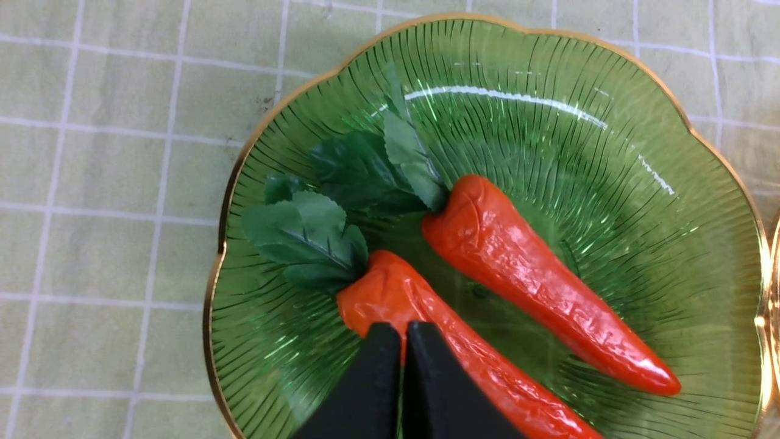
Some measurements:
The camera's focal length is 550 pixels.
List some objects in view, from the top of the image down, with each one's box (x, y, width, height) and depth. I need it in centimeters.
- green glass bowl: [204, 14, 569, 425]; 27.5 cm
- red carrot: [422, 175, 259, 220]; 23.4 cm
- red carrot: [243, 191, 358, 248]; 22.2 cm

